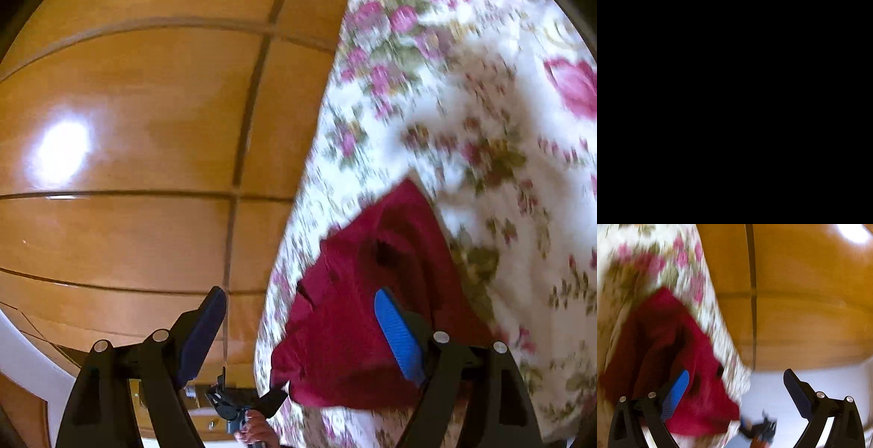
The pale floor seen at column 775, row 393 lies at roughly 1249 mm from the camera.
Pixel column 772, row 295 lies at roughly 443 mm from the camera.
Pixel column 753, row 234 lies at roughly 253 mm from the camera.
